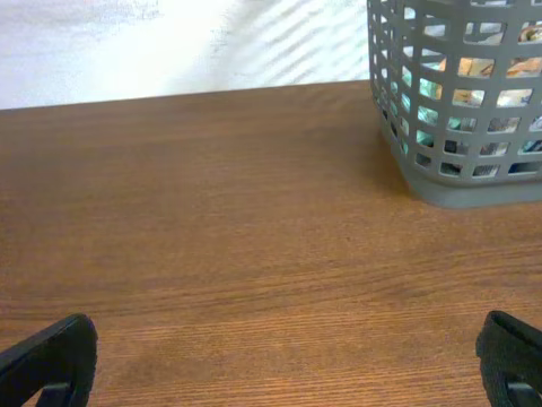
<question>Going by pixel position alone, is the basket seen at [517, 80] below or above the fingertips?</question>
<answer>In the shot, the basket seen at [517, 80] is above the fingertips.</answer>
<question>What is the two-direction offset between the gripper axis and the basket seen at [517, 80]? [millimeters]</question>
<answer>The gripper should go 147 mm to the right and 39 mm up.</answer>
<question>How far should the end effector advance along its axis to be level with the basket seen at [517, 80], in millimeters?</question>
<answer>That'd be 189 mm.</answer>
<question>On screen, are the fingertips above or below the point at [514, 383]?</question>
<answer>In the frame, the fingertips are above the point at [514, 383].</answer>
